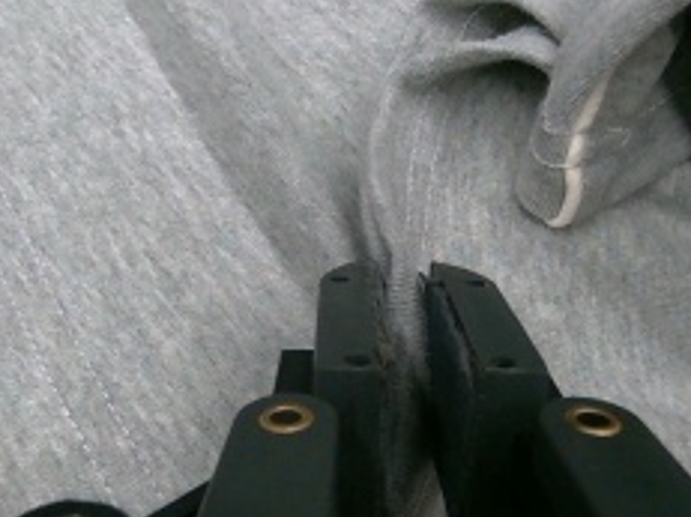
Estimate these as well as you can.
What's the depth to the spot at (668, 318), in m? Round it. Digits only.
0.12

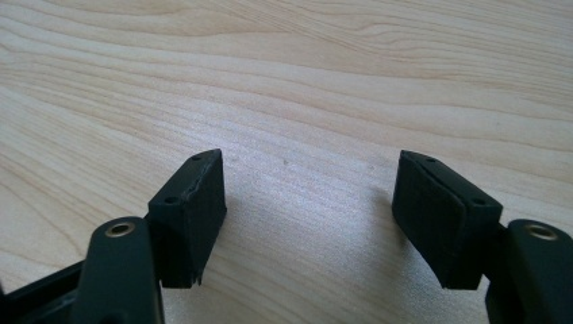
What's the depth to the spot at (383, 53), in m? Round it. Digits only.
0.15

